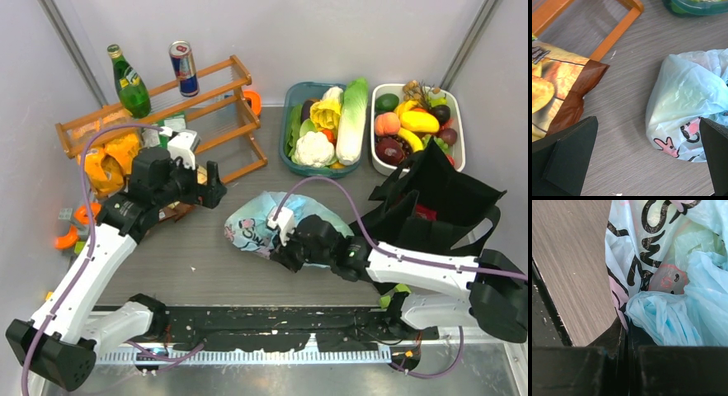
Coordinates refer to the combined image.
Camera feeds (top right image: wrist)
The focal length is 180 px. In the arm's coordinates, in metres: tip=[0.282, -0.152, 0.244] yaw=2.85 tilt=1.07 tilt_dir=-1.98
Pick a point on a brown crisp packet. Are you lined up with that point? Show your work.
Brown crisp packet: pixel (539, 93)
Where the gripper would land if lowered vertically: (627, 127)
Gap right in the picture: about -0.141 m
Gap up in the picture: about 0.048 m
Picture right, in the arm's axes = (cos(yaw), sin(yaw)) = (cos(2.85), sin(2.85)) = (-0.958, 0.287)
Picture up, in the arm's axes = (-sin(yaw), cos(yaw)) = (-0.287, -0.958)
Move = gap right * picture right + gap up * picture up = -0.141 * (-0.958, 0.287) + 0.048 * (-0.287, -0.958) = (0.121, -0.086) m
Target = tip + move = (0.282, -0.152) + (0.121, -0.086) = (0.403, -0.238) m
Distance to move = sqrt(0.121^2 + (-0.086)^2) = 0.148 m
Lined up (within 0.02 m)? 0.148 >= 0.02, so no
